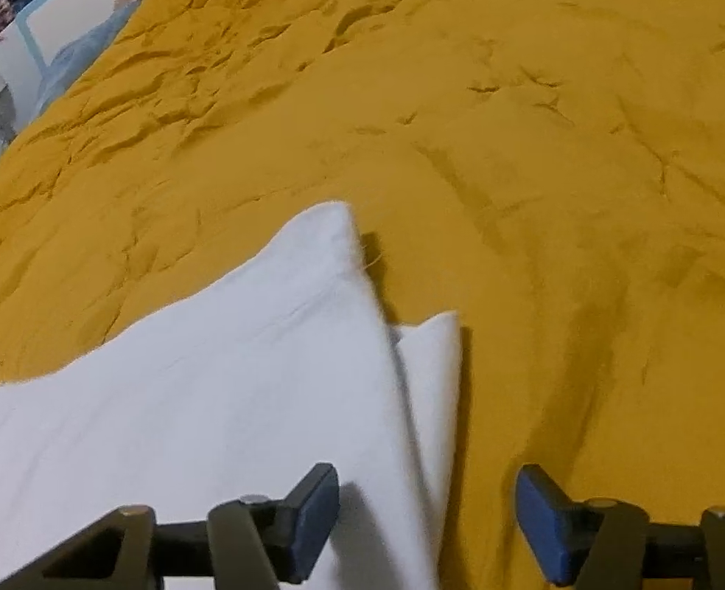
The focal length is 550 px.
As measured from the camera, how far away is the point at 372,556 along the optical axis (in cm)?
13.0

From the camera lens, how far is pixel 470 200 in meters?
0.251

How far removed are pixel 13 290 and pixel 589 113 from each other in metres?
0.615

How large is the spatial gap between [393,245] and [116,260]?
11.36 inches

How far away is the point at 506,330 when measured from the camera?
0.192 meters

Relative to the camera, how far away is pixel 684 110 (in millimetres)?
248

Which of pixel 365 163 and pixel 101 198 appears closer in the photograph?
pixel 365 163

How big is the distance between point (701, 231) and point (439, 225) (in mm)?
116

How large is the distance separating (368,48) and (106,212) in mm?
335

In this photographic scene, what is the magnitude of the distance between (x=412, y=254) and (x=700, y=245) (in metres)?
0.123

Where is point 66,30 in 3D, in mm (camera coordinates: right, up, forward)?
(-996, 886, 1483)

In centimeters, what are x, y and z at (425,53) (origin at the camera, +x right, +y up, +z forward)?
(5.2, 22.0, 46.4)

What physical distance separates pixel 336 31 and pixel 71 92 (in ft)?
2.504

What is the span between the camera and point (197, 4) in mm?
1075

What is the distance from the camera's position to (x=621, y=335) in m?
0.170

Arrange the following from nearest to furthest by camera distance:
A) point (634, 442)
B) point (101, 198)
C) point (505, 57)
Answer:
1. point (634, 442)
2. point (505, 57)
3. point (101, 198)

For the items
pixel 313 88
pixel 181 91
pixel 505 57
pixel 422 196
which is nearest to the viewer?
pixel 422 196

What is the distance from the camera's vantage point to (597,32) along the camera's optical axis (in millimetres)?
365

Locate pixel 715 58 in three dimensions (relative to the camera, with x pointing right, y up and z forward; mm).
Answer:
(221, 161, 280)

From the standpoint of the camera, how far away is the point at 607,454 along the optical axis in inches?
5.72

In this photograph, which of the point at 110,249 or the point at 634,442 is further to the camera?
the point at 110,249

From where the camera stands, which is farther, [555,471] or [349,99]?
[349,99]

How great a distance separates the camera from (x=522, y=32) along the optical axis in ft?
1.373
